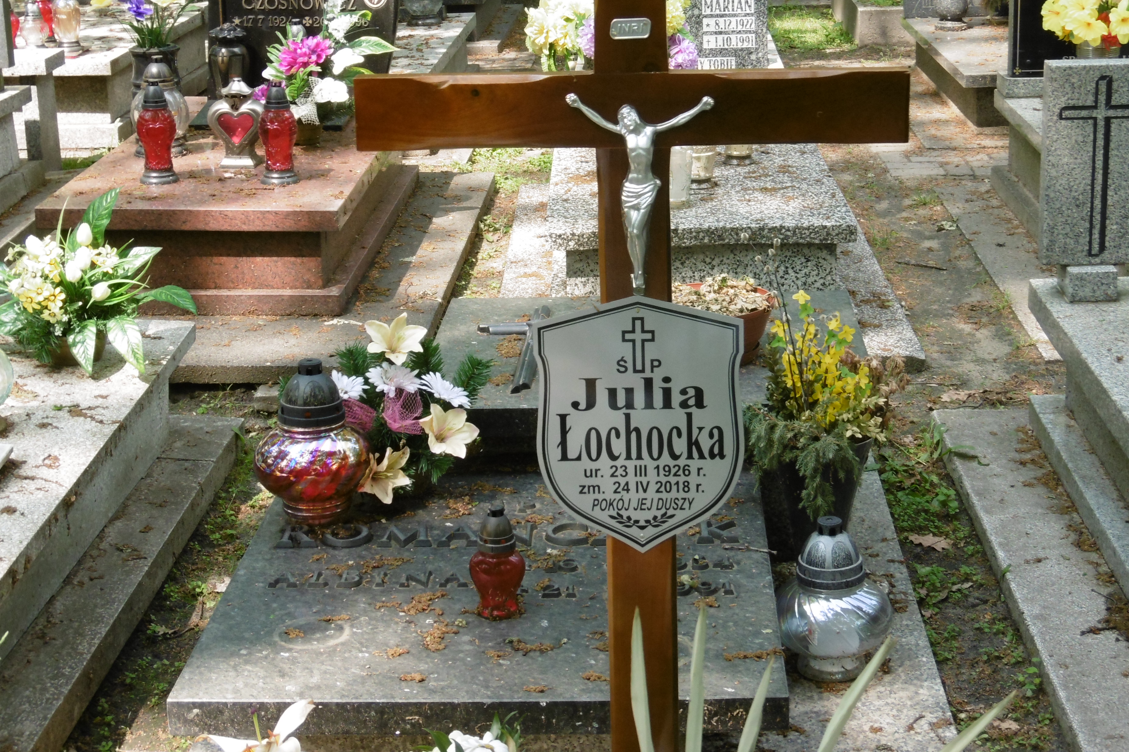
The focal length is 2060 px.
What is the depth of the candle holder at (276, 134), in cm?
579.8
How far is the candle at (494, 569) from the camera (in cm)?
297.5
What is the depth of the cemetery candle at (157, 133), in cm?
585.3
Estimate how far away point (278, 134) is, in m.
5.74
